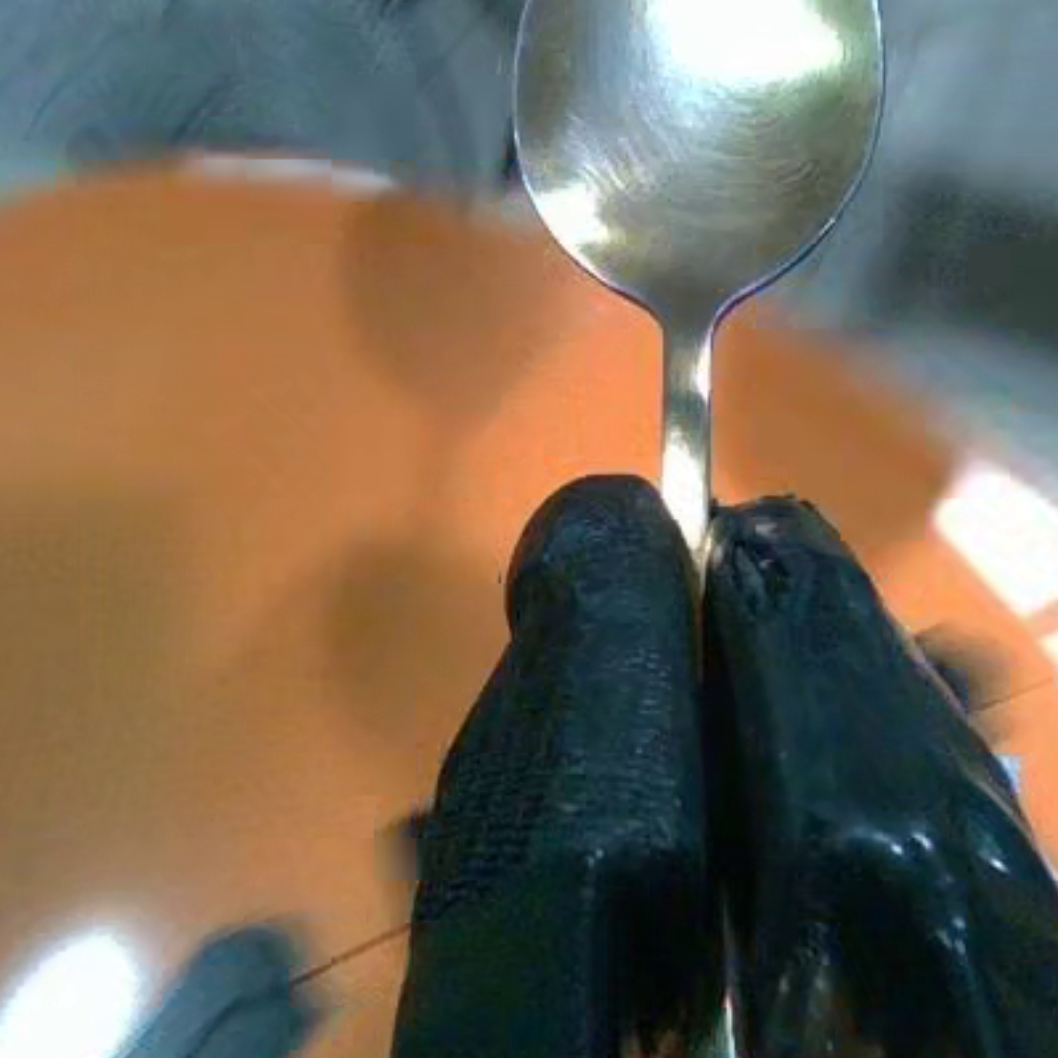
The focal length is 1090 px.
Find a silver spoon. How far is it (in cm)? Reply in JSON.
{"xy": [696, 62], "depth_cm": 11.9}
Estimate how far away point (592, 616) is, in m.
0.071
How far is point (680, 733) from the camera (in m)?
0.064
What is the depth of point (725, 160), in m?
0.120
